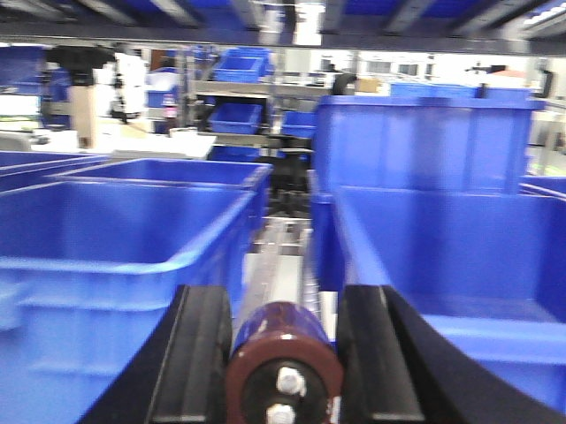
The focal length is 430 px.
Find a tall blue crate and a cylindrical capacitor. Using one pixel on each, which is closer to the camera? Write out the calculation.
Tall blue crate: at (416, 141), depth ≈ 70.2 cm
Cylindrical capacitor: at (286, 358), depth ≈ 9.9 cm
Compare the depths: 9.9 < 70.2
Answer: cylindrical capacitor
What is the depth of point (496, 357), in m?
0.249
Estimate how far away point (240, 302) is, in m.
0.638
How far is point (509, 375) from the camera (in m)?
0.263
